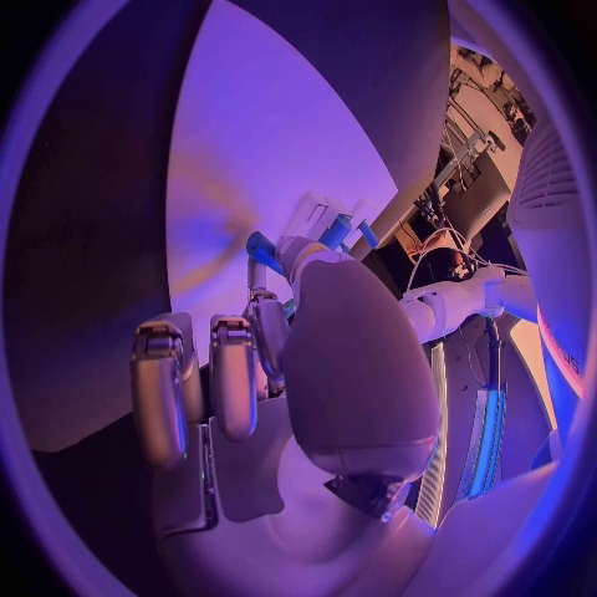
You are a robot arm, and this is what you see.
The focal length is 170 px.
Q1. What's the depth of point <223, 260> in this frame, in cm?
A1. 13.2cm

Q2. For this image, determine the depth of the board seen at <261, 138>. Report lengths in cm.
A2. 7.6cm

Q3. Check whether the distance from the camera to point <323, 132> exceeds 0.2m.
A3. no

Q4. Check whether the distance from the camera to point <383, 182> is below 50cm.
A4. yes

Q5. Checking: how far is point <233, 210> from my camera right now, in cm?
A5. 10.3cm

